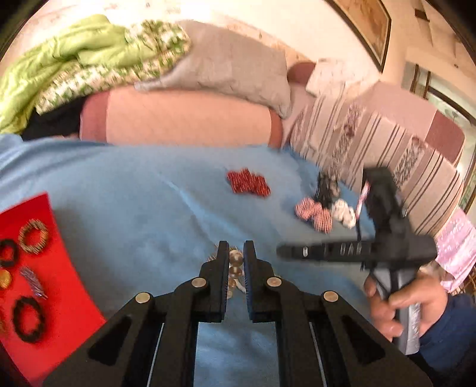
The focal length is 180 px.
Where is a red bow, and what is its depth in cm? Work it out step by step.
Location: (243, 182)
Endpoints: (227, 179), (266, 184)
Size in the image = sqrt((266 - 227)^2 + (184 - 179)^2) = 39 px
Real size ≈ 8.8 cm
Distance = focal length * real size / size in the image = 180 * 8.8 / 39 = 40.6 cm
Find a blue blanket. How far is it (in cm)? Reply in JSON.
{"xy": [141, 215], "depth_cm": 25.7}
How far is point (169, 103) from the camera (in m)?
0.49
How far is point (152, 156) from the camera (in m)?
0.43
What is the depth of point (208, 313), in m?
0.07
